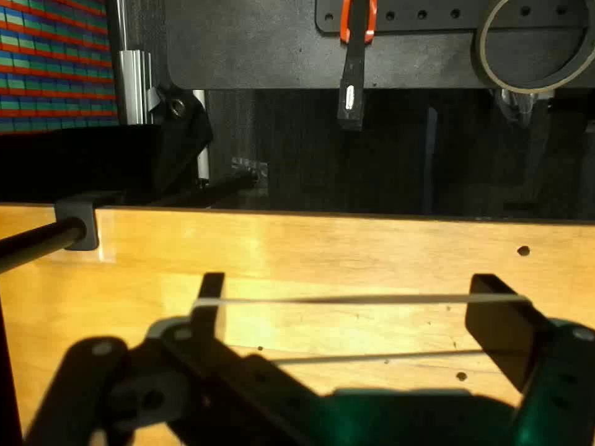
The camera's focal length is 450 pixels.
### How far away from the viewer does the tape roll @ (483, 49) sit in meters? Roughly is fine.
0.50

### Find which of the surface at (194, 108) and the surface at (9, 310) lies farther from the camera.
surface at (194, 108)

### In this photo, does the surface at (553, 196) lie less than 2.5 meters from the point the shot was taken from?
Yes

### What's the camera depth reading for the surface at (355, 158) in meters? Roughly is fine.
1.30

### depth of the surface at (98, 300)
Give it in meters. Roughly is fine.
0.49

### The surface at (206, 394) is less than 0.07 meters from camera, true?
No

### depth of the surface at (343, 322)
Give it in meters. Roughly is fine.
0.45

